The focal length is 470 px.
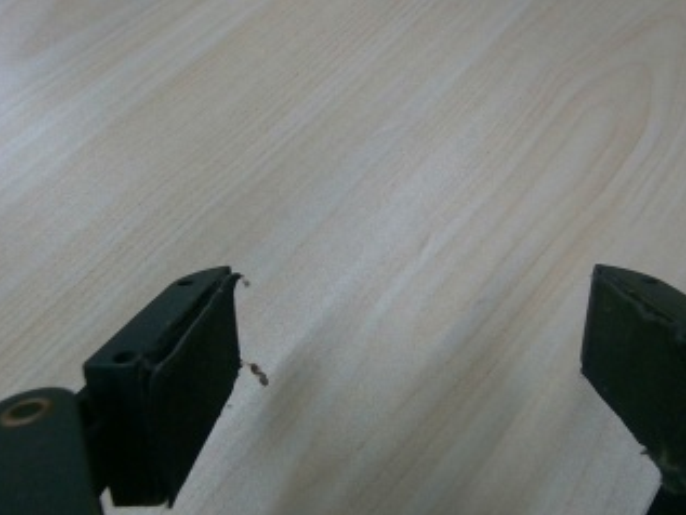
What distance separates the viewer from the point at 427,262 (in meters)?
0.132

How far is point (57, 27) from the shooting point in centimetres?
18.5

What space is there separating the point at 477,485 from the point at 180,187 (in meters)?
0.119

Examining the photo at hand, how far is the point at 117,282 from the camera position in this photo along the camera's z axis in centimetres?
13.7

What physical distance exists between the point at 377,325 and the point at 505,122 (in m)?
0.080

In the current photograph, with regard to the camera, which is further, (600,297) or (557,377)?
(557,377)

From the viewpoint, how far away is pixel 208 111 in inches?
6.36

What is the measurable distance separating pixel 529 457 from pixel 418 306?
0.151ft

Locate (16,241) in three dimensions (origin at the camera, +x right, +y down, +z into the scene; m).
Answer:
(-0.097, -0.005, 0.146)

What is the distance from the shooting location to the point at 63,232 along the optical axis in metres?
0.146

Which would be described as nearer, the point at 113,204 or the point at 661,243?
the point at 661,243

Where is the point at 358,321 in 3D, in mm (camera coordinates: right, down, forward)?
(4, 17, 127)

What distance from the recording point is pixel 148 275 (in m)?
0.137

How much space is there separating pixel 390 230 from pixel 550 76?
0.081 meters

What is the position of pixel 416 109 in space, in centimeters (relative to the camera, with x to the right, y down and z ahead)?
(2.5, -4.9, 15.5)

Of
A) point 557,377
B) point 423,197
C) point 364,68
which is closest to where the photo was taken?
point 557,377

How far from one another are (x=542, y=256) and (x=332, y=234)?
6.1 cm

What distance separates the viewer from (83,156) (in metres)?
0.158

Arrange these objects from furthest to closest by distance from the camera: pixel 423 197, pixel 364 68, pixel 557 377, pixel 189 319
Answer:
pixel 364 68 → pixel 423 197 → pixel 557 377 → pixel 189 319

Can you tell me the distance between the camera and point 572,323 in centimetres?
12.2

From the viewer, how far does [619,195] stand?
0.447ft

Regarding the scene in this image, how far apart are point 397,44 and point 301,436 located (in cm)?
13.5

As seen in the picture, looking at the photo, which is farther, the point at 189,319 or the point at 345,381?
the point at 345,381
